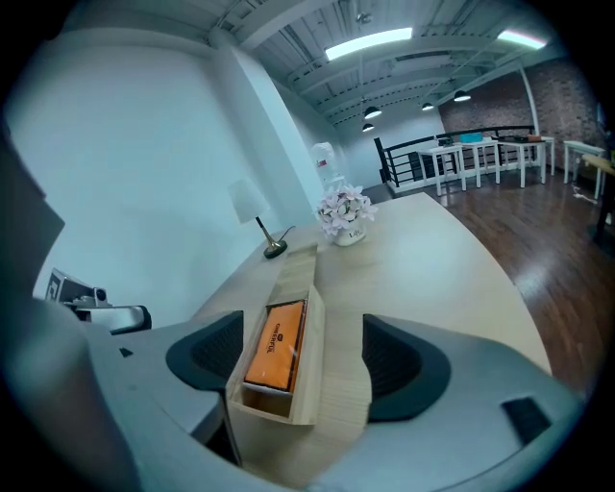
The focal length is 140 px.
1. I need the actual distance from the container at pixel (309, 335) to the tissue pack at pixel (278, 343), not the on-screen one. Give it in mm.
52 millimeters
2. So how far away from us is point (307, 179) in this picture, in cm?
126.2 centimeters
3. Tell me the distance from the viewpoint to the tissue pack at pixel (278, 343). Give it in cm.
20.0 centimeters
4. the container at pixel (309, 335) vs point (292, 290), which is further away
point (292, 290)
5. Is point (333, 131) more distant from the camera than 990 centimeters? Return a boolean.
false
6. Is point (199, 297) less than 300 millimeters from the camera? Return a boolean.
false
